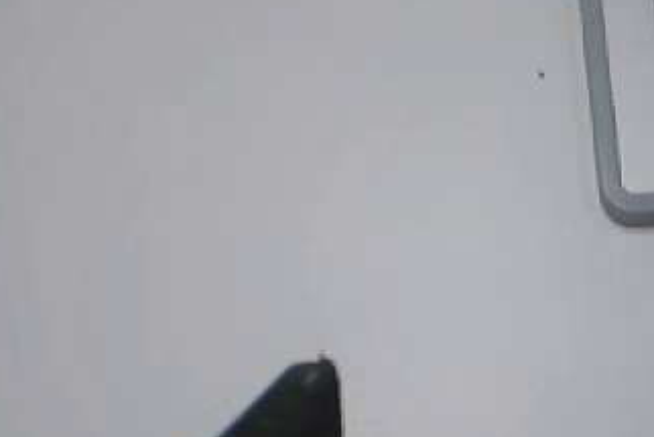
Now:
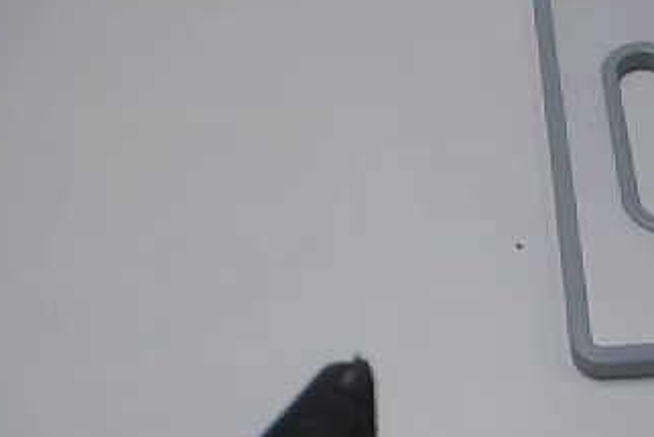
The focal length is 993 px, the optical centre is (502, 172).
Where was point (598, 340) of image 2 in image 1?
[629, 187]
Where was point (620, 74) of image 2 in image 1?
out of view
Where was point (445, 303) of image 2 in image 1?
[461, 142]
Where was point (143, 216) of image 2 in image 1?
[121, 41]
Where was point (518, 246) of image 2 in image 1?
[541, 75]
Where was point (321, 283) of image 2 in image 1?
[324, 119]
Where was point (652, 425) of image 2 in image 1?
out of view
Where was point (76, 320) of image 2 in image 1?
[60, 162]
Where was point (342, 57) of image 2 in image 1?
out of view
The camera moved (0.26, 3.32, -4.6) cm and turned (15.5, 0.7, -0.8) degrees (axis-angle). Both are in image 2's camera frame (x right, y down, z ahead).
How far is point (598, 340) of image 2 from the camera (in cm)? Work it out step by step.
In image 1: (629, 187)
Lens distortion: small
Without the rotation = (629, 187) rotated by (-15.5, -0.7, 0.8) degrees = (620, 465)
Disparity in y = 465 − 340 = 125 px
Pixels from centre = 465 − 172 = 293 px
Depth = (focal length × move down − pixels from centre × move ahead) ÷ disparity = (993 × 3.32 − 293 × (-4.6)) ÷ 125 = (3296.76 − (-1347.8)) ÷ 125 = 4644.56 ÷ 125 = 37.2 cm
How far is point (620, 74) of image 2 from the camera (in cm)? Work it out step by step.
In image 1: out of view, so can't triangulate
Depth ≈ 46.9 cm
